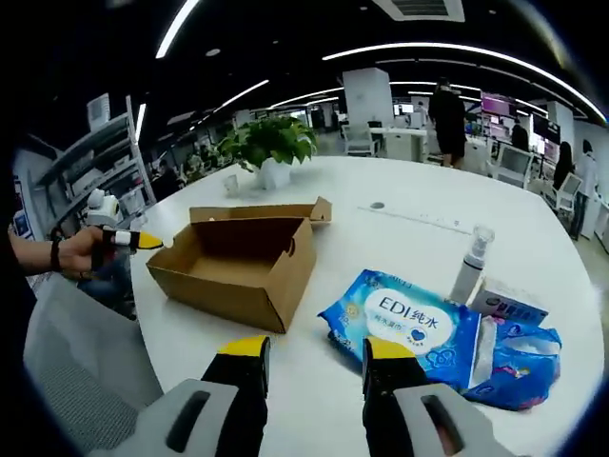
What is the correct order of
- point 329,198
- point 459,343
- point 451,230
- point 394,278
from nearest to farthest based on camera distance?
1. point 459,343
2. point 394,278
3. point 451,230
4. point 329,198

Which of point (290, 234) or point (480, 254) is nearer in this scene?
point (480, 254)

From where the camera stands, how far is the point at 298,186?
748 millimetres

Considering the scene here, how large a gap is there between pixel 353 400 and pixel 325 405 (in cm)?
2.9

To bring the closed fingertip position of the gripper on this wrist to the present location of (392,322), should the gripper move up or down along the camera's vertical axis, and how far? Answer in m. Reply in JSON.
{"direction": "down", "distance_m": 0.030}

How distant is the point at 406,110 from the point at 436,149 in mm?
3140

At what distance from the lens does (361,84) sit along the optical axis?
159.35 inches

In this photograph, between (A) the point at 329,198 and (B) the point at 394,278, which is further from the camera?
(A) the point at 329,198

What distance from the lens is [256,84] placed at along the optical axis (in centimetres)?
401.8

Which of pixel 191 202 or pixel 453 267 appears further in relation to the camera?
pixel 191 202

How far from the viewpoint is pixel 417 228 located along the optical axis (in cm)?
39.8

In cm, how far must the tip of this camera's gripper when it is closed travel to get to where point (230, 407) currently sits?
9.2

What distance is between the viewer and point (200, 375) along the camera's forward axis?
0.195 meters

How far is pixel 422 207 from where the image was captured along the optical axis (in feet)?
1.551

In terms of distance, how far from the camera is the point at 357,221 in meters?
0.457

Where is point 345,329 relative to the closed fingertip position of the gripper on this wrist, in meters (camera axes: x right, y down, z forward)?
(0.024, 0.038, 0.077)

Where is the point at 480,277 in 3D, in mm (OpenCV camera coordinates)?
(278, 55, 249)

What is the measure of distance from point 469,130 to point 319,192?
355.1 cm

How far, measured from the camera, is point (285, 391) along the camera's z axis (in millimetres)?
178

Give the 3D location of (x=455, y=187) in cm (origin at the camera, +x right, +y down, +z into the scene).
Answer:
(50.0, -20.3, 56.5)

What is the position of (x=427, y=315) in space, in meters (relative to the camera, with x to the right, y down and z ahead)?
(0.129, 0.081, 0.193)

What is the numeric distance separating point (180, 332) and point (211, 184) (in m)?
1.163

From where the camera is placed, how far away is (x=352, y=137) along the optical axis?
2.975m

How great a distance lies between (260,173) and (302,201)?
0.267 metres

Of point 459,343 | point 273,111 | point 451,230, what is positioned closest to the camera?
point 459,343

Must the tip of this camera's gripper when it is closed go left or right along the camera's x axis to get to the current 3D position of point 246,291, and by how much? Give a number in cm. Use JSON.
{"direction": "left", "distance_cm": 8.4}

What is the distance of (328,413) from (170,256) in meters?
0.396
